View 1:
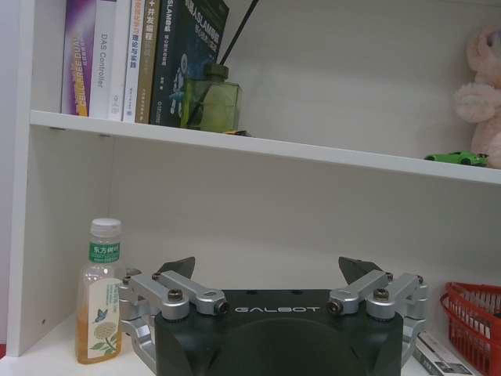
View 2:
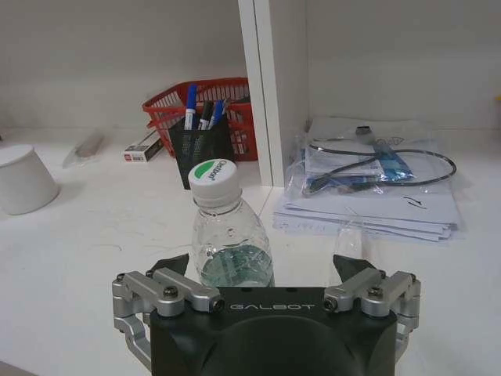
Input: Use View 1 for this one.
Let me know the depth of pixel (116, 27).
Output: Depth: 436 mm.
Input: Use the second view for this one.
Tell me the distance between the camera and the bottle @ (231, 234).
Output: I'd say 206 mm.
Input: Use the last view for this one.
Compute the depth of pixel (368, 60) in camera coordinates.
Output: Roughly 569 mm.
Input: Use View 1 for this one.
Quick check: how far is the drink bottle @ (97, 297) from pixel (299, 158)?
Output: Somewhere around 339 mm.
